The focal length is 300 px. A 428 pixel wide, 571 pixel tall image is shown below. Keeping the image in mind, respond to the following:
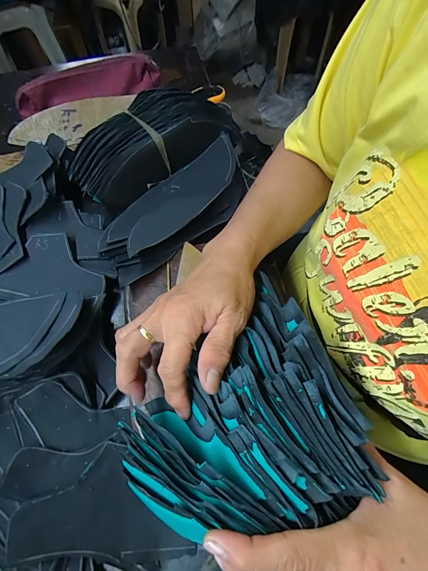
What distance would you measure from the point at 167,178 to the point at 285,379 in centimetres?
31.8

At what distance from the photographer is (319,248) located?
295mm

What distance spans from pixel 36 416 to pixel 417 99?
362mm

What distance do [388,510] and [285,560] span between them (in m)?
0.071

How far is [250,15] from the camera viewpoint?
1.445 metres

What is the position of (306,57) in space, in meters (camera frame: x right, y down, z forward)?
(0.480, -1.198, 1.631)

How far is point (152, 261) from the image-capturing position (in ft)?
1.134

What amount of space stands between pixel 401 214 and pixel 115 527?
32.7 centimetres

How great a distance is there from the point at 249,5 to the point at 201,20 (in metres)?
0.223

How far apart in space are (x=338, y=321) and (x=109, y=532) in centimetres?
27.4

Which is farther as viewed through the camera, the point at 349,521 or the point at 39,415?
the point at 39,415

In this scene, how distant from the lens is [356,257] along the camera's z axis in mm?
244

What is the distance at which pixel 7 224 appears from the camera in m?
0.347

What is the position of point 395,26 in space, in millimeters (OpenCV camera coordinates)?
(114, -164, 200)

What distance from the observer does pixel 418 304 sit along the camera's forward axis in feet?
0.682

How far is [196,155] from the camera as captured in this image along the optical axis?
0.422 meters

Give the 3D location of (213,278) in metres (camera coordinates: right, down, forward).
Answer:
(-0.001, -0.006, 0.239)

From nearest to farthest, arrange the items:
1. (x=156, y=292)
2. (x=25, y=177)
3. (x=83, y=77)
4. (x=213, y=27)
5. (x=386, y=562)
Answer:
(x=386, y=562) < (x=156, y=292) < (x=25, y=177) < (x=83, y=77) < (x=213, y=27)

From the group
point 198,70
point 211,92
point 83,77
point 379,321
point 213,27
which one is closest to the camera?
point 379,321

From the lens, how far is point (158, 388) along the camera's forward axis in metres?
0.286

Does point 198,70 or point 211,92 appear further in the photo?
point 198,70

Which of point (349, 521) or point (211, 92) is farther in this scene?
point (211, 92)

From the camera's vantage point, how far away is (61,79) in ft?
1.467
